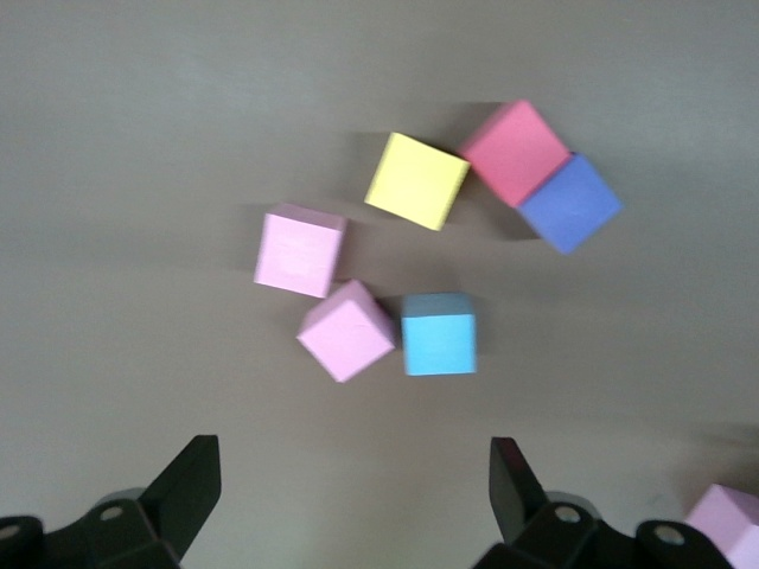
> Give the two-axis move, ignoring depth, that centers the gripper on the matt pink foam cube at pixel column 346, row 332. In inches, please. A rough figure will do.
left 1 inch, then up 0 inches
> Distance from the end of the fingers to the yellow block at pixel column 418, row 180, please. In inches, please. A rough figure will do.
approx. 10 inches
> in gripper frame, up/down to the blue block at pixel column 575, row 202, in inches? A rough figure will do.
up 5 inches
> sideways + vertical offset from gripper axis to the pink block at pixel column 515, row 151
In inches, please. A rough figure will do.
right 4 inches / up 6 inches
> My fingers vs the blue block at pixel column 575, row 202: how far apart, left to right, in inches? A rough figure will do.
right 7 inches
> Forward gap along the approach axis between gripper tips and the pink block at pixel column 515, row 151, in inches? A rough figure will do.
approx. 8 inches
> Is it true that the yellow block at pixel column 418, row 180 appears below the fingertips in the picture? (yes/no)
no
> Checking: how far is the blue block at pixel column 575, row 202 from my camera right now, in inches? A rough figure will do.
approx. 15 inches
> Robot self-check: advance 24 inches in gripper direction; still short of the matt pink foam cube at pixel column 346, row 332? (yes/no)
no
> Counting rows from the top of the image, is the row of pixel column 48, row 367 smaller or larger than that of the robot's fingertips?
smaller
